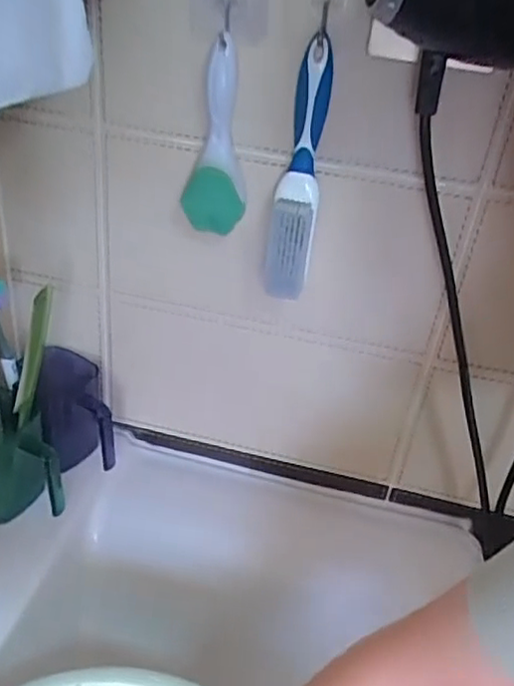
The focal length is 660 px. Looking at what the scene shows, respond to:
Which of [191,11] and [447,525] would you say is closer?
[191,11]

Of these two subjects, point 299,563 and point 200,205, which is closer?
point 200,205

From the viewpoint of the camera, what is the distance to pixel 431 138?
446 millimetres

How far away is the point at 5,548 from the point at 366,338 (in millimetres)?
367

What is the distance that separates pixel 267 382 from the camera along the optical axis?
2.046 ft

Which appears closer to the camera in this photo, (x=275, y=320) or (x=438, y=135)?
(x=438, y=135)

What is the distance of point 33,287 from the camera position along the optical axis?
629mm

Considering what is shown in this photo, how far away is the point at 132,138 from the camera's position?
532 mm

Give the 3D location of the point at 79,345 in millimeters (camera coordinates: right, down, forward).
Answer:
(-177, 3, 649)

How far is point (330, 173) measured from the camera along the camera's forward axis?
50.7 cm

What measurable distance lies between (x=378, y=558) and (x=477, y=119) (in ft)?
1.34

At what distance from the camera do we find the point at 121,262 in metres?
0.60

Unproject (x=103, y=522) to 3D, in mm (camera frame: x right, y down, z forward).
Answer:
(-152, 177, 637)

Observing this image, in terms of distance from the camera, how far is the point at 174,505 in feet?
2.16

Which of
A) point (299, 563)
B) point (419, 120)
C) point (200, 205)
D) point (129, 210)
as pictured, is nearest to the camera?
point (419, 120)

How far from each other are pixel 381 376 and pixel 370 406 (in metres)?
0.04

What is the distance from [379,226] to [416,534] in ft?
1.04

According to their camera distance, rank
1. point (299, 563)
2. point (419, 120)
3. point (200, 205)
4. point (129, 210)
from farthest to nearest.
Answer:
1. point (299, 563)
2. point (129, 210)
3. point (200, 205)
4. point (419, 120)

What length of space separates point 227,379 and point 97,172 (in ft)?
0.73

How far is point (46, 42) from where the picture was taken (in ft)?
0.81

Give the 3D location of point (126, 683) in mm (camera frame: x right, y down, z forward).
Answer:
(-89, 232, 435)

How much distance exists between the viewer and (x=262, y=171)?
525mm

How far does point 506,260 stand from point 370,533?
0.987 feet
